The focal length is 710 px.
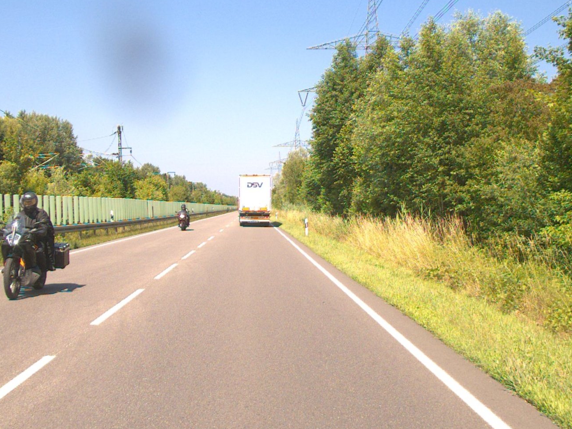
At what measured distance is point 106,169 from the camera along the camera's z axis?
5859 centimetres

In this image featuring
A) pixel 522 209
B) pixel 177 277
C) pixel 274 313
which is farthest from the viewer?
pixel 522 209

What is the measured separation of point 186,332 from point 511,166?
1420 centimetres

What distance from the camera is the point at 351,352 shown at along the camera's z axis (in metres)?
7.72

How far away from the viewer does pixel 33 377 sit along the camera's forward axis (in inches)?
250

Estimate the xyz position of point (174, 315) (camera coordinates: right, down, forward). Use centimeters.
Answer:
(-159, 137, 1017)

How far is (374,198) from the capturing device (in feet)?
117

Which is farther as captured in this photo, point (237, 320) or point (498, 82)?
point (498, 82)

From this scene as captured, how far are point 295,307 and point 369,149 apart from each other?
2209 cm

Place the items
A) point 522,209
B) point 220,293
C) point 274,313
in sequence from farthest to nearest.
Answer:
1. point 522,209
2. point 220,293
3. point 274,313

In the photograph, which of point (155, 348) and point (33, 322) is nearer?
point (155, 348)

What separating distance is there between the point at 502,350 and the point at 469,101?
65.7 ft

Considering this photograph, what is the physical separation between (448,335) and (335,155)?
3412cm

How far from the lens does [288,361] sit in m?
7.27

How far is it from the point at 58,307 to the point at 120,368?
4.49 metres

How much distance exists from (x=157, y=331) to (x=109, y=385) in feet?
9.02

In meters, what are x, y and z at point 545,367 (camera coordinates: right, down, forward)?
(2.30, 1.30, 6.42)

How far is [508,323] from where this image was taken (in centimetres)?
929

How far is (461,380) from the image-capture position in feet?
21.8

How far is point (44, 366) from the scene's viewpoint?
6793 millimetres

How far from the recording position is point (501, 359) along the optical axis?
23.0 feet

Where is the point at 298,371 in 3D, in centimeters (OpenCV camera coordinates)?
(12, 143, 681)

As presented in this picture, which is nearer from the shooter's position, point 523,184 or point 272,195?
point 523,184
